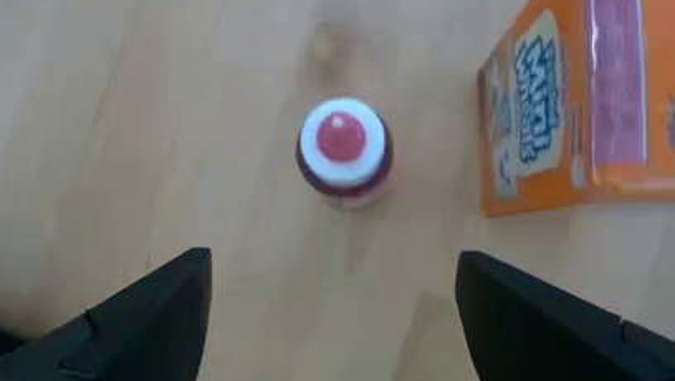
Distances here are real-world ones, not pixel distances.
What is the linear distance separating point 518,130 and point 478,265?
11.8cm

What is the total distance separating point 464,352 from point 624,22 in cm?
16.7

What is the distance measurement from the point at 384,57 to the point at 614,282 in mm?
151

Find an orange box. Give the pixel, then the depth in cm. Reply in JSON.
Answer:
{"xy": [624, 65], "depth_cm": 14.2}

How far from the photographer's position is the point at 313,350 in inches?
10.30

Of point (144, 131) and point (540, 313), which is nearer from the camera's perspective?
point (540, 313)

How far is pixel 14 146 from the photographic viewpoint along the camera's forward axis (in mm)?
274

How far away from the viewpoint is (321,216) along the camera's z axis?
26.6cm

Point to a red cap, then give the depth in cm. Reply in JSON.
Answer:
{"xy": [339, 148], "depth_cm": 17.0}

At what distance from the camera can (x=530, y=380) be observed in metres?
0.083

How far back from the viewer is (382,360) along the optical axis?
0.855 feet

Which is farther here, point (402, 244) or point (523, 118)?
point (402, 244)

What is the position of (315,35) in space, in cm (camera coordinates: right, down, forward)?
(-1.2, -8.0, 27.4)

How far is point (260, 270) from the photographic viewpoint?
0.870 feet

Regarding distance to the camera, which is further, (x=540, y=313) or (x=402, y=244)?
(x=402, y=244)

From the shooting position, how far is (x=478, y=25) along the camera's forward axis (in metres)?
0.272

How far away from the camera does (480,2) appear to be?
10.73 inches

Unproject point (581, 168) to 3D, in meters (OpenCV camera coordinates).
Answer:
(0.065, -0.006, 0.152)
